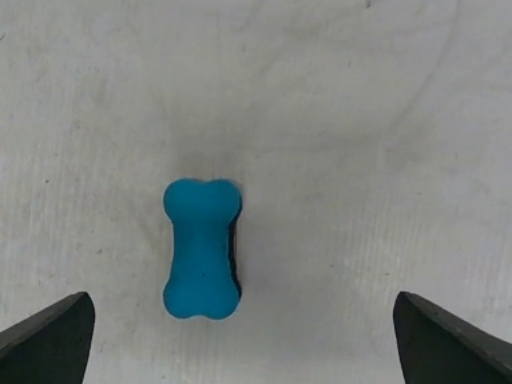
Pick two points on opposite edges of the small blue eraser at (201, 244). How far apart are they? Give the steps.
Physical size ≈ 7.0 cm
Edge pixels: (200, 314), (202, 181)
Size in pixels = sqrt((202 - 200)^2 + (314 - 181)^2) = 133 px
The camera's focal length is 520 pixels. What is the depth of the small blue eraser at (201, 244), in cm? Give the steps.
Distance = focal length * physical size / size in pixels = 520 * 7.0 / 133 = 27.4 cm
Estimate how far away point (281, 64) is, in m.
0.288
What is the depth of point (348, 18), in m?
0.285
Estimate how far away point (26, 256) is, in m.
0.300
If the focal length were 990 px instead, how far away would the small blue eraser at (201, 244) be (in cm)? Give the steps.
Distance = focal length * physical size / size in pixels = 990 * 7.0 / 133 = 52.1 cm
